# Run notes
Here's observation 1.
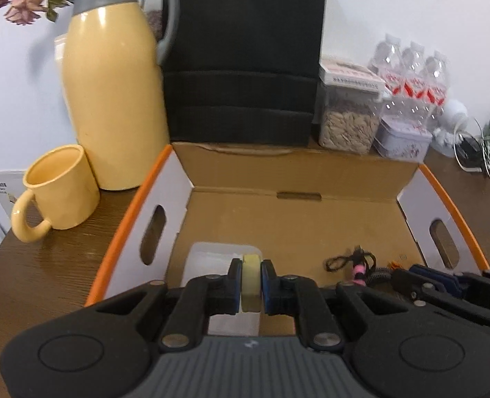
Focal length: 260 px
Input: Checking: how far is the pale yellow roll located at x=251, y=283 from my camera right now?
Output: Approx. 118 millimeters
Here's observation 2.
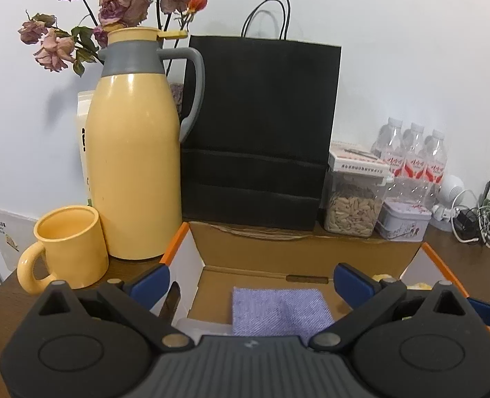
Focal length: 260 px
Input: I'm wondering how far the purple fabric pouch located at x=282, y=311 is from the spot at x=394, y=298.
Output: Approx. 172 millimeters
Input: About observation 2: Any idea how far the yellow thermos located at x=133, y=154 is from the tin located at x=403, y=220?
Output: Approx. 462 millimeters
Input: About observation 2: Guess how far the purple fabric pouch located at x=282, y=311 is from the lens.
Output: Approx. 231 millimeters
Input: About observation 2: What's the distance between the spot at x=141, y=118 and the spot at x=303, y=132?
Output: Approx. 250 millimeters
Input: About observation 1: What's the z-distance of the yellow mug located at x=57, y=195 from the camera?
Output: Approx. 250 millimeters
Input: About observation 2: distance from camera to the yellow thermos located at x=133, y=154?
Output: Approx. 289 millimeters
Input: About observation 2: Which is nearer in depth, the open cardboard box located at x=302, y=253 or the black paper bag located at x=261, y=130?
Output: The open cardboard box
